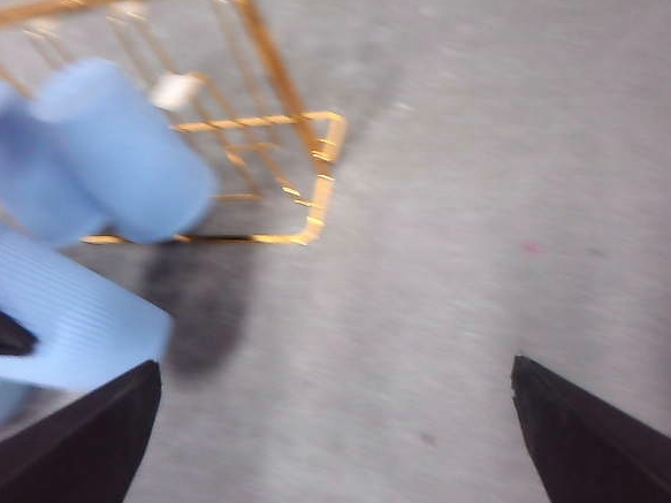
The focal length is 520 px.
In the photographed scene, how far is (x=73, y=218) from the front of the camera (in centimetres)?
38.6

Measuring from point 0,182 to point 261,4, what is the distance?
0.336m

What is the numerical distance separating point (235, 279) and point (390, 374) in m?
0.141

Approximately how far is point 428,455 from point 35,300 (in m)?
0.213

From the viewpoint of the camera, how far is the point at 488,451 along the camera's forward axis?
27.5cm

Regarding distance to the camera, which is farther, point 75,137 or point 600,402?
point 75,137

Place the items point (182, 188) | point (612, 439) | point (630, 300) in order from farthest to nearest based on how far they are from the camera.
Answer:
point (182, 188)
point (630, 300)
point (612, 439)

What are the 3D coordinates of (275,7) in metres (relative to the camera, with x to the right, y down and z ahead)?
(-0.063, -0.257, 0.549)

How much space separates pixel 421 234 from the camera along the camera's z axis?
356 millimetres

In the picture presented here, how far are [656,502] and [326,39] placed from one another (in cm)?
48.6

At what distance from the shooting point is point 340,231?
0.378 m

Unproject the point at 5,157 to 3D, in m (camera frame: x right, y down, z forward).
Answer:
(-0.216, -0.062, 0.341)

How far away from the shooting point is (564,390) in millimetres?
102

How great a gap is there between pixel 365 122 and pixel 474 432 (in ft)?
0.834

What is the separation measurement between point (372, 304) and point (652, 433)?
0.257 metres

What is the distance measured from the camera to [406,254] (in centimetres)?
35.1

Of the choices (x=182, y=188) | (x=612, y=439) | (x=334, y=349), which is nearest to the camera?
(x=612, y=439)

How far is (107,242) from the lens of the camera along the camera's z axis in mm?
451

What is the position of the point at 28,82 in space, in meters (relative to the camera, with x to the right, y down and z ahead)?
(-0.377, -0.208, 0.640)

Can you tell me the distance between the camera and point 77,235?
0.396 meters

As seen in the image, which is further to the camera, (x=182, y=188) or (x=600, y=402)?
(x=182, y=188)

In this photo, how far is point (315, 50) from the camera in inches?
19.35

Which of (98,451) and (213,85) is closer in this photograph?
(98,451)
